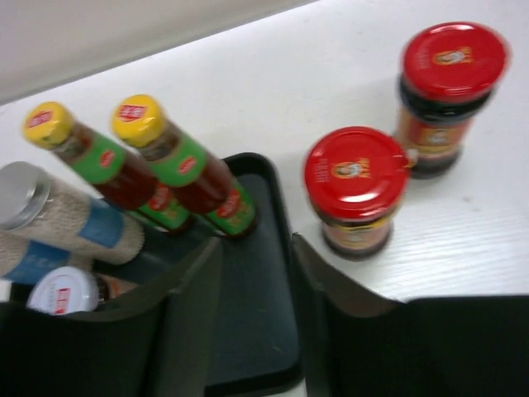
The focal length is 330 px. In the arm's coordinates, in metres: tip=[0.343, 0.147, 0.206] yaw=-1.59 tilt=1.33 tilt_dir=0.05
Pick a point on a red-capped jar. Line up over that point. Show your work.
Red-capped jar: pixel (357, 169)
Spot straight below the gripper: (315, 303)
Gap right in the picture ≈ 0.052 m
Gap up in the picture ≈ 0.059 m
Picture right, in the arm's axes = (cos(yaw), sin(yaw)) = (cos(-1.59), sin(-1.59)) = (-0.019, -1.000)
Picture up, in the arm's axes = (-sin(yaw), cos(yaw)) = (1.000, -0.019)
Move = gap right × picture right + gap up × picture up = 0.052 × (-0.019, -1.000) + 0.059 × (1.000, -0.019) = (0.058, -0.053) m
Goal = tip + move = (0.343, 0.147) + (0.058, -0.053) = (0.401, 0.094) m
Distance to move = √(0.058² + (-0.053)²) = 0.079 m
Lined up to begin with (within 0.02 m)? 0.079 ≥ 0.02, so no
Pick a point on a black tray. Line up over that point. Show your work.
Black tray: pixel (256, 361)
Spot straight below the gripper: (315, 303)
Gap right in the picture ≈ -0.058 m
Gap up in the picture ≈ -0.050 m
Picture right, in the arm's axes = (cos(yaw), sin(yaw)) = (cos(-1.59), sin(-1.59)) = (-0.019, -1.000)
Picture up, in the arm's axes = (-sin(yaw), cos(yaw)) = (1.000, -0.019)
Move = gap right × picture right + gap up × picture up = -0.058 × (-0.019, -1.000) + (-0.050) × (1.000, -0.019) = (-0.049, 0.059) m
Goal = tip + move = (0.343, 0.147) + (-0.049, 0.059) = (0.294, 0.206) m
Distance to move = √((-0.049)² + 0.059²) = 0.077 m
Lined up to begin with (within 0.02 m)? 0.077 ≥ 0.02, so no
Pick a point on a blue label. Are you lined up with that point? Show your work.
Blue label: pixel (103, 227)
Spot straight below the gripper: (315, 303)
Gap right in the picture ≈ -0.195 m
Gap up in the picture ≈ 0.071 m
Picture right, in the arm's axes = (cos(yaw), sin(yaw)) = (cos(-1.59), sin(-1.59)) = (-0.019, -1.000)
Picture up, in the arm's axes = (-sin(yaw), cos(yaw)) = (1.000, -0.019)
Move = gap right × picture right + gap up × picture up = -0.195 × (-0.019, -1.000) + 0.071 × (1.000, -0.019) = (0.075, 0.194) m
Goal = tip + move = (0.343, 0.147) + (0.075, 0.194) = (0.418, 0.341) m
Distance to move = √(0.075² + 0.194²) = 0.208 m
Lined up (within 0.02 m)? 0.208 ≥ 0.02, so no
